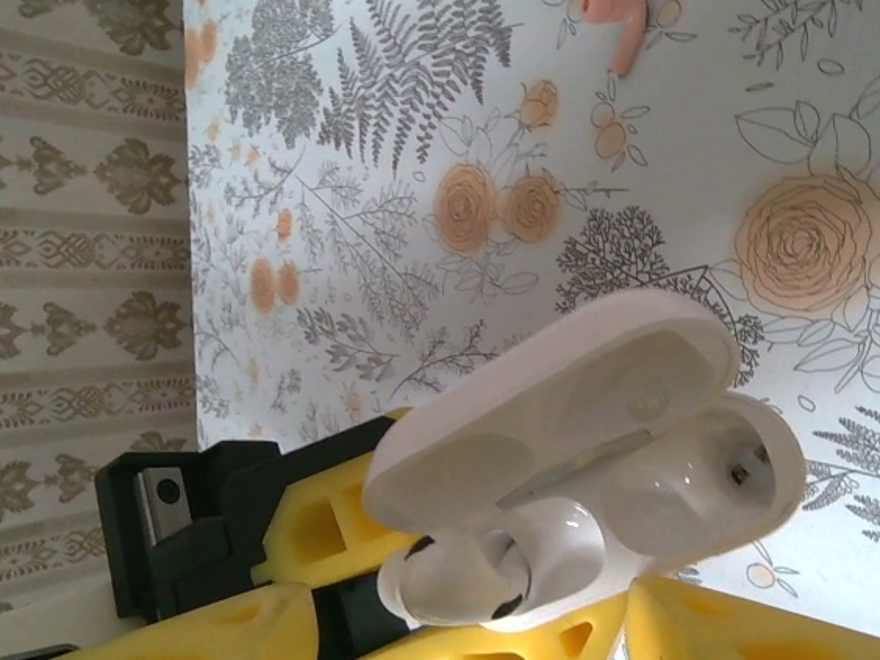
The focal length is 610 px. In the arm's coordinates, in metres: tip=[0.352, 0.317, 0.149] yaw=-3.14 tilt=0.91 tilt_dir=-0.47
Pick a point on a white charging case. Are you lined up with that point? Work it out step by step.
White charging case: pixel (600, 444)
Spot straight below the gripper: (472, 607)
Offset right in the image ≈ 0.013 m
Offset up in the image ≈ 0.025 m
Image right, in the arm's axes = (cos(yaw), sin(yaw)) = (cos(-3.14), sin(-3.14)) = (-1.000, -0.002)
Image up, in the arm's axes = (-sin(yaw), cos(yaw)) = (0.002, -1.000)
Move = offset right * image right + offset up * image up = 0.013 * (-1.000, -0.002) + 0.025 * (0.002, -1.000) = (-0.013, -0.025) m
Goal = tip + move = (0.352, 0.317) + (-0.013, -0.025) = (0.339, 0.292) m
Length of the move = sqrt((-0.013)^2 + (-0.025)^2) = 0.028 m
Lined up (within 0.02 m)? 0.028 >= 0.02, so no
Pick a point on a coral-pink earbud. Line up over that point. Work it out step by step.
Coral-pink earbud: pixel (624, 55)
Spot straight below the gripper: (472, 607)
Offset right in the image ≈ -0.059 m (measured in the arm's xy plane; from this camera angle, the point appears right of the landing spot)
Offset up in the image ≈ 0.137 m
Image right, in the arm's axes = (cos(yaw), sin(yaw)) = (cos(-3.14), sin(-3.14)) = (-1.000, -0.002)
Image up, in the arm's axes = (-sin(yaw), cos(yaw)) = (0.002, -1.000)
Move = offset right * image right + offset up * image up = -0.059 * (-1.000, -0.002) + 0.137 * (0.002, -1.000) = (0.059, -0.137) m
Goal = tip + move = (0.352, 0.317) + (0.059, -0.137) = (0.411, 0.180) m
Length of the move = sqrt(0.059^2 + (-0.137)^2) = 0.149 m
Already lined up (within 0.02 m)? 0.149 >= 0.02, so no
